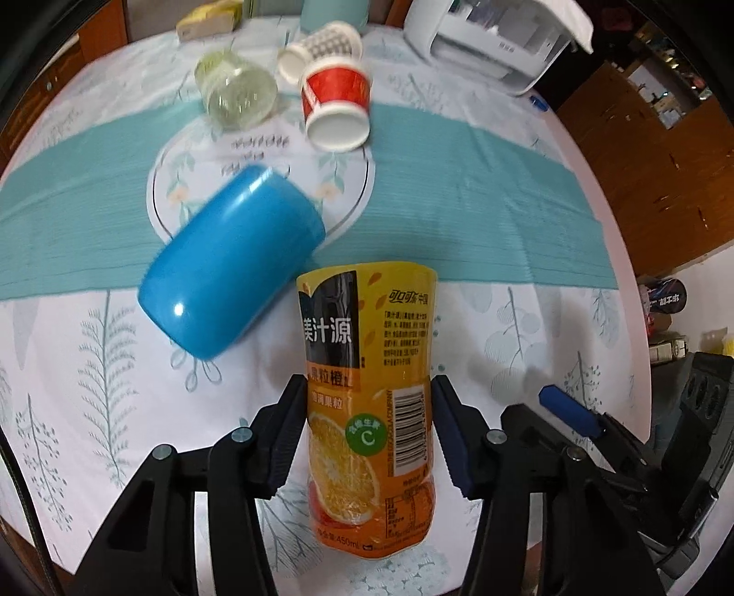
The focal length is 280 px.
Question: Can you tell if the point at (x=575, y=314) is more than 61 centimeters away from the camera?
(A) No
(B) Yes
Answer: A

